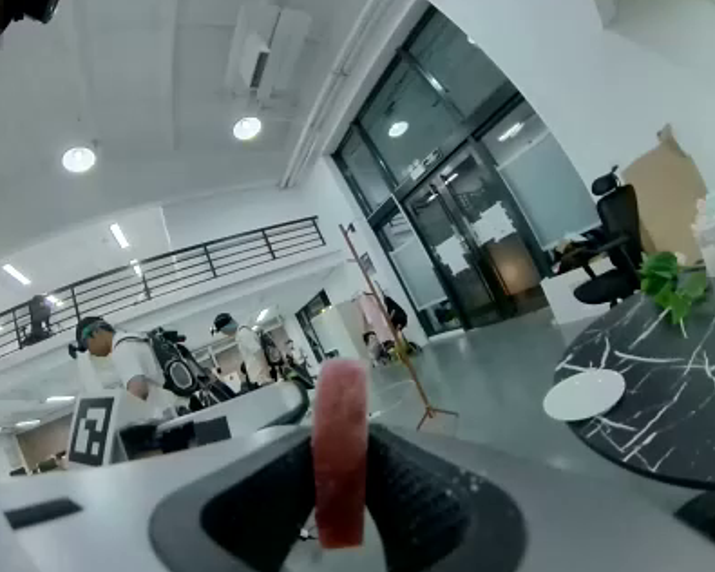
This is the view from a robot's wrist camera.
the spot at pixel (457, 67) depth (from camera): 3.06 m
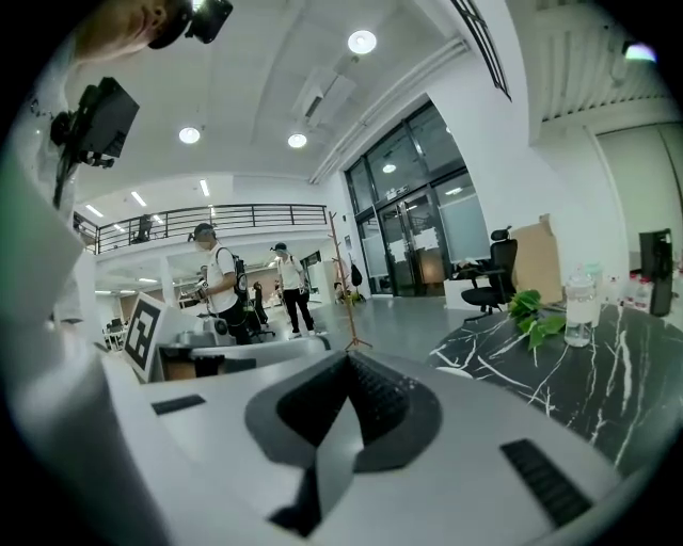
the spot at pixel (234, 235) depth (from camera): 3.74 m
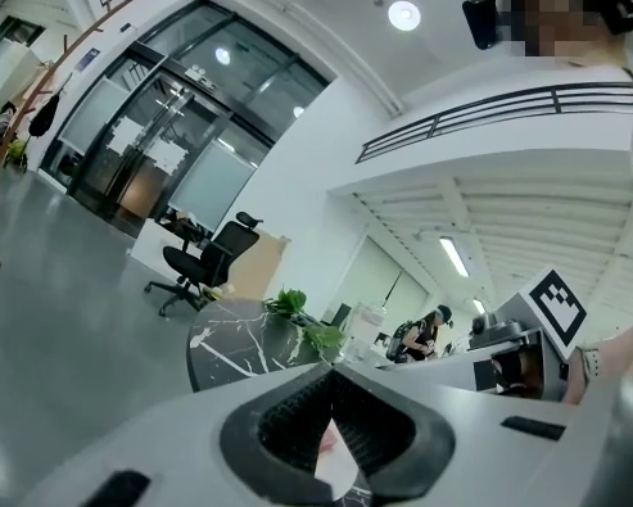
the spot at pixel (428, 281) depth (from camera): 4.83 m
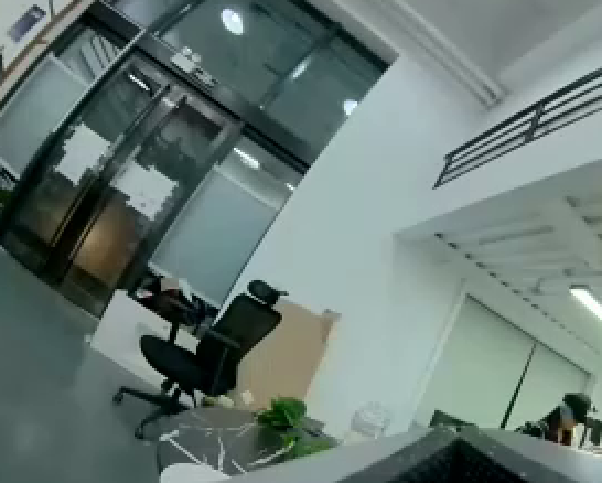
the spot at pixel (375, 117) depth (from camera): 3.83 m
